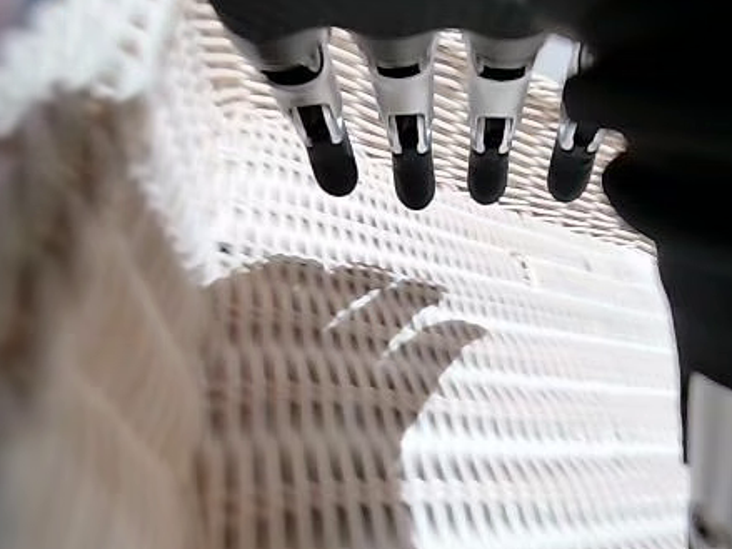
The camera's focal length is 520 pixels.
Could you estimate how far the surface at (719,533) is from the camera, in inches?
The depth is 2.4 in.

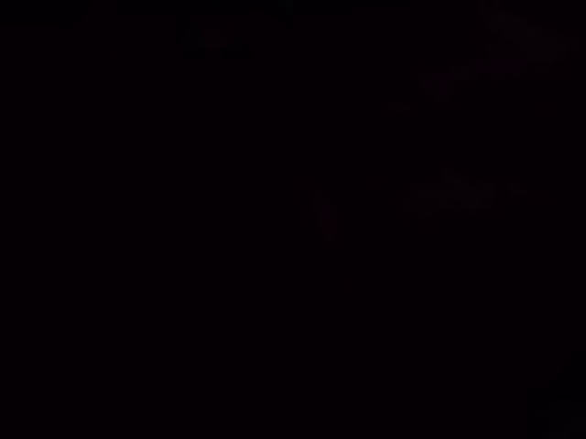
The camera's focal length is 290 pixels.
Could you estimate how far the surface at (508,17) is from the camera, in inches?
The depth is 1.8 in.

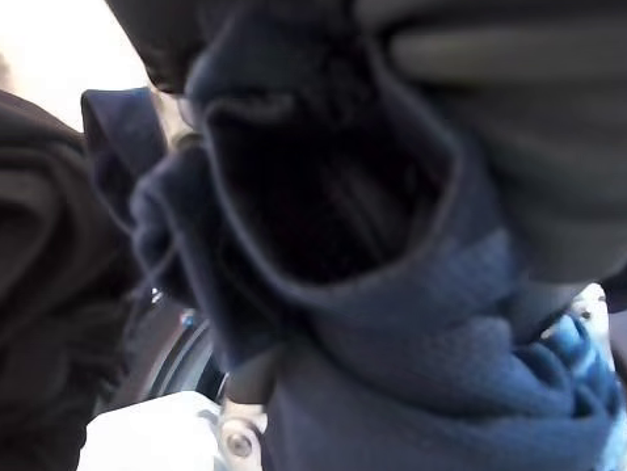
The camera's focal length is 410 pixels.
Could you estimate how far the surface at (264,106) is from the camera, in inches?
The depth is 2.7 in.

